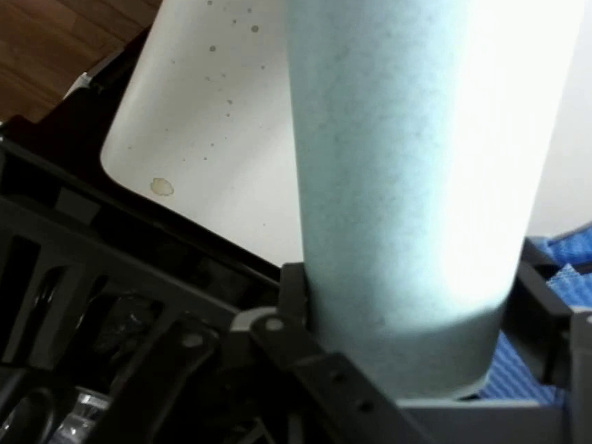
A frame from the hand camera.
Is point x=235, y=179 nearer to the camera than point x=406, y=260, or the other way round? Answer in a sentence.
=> Point x=406, y=260 is in front.
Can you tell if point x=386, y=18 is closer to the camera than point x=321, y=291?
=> yes
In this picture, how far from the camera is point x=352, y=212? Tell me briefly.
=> Looks like 12.3 cm.
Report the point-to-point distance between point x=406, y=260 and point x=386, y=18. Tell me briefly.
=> Just about 5.6 cm.
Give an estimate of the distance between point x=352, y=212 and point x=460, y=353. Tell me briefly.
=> Somewhere around 5.3 cm.
